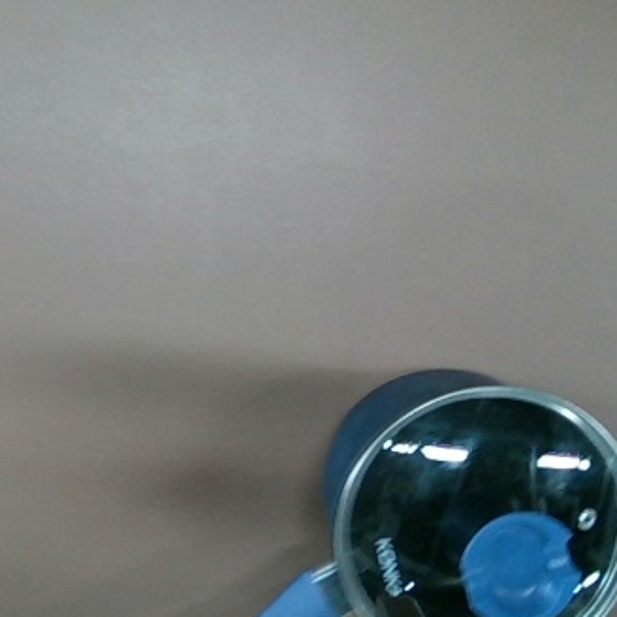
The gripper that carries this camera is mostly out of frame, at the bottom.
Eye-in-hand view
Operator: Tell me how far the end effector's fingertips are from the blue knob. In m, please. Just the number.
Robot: 0.274
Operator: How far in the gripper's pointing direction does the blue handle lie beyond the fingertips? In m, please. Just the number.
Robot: 0.251
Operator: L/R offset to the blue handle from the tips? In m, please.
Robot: 0.064 right
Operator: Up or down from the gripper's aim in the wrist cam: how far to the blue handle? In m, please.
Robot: 0.125 down
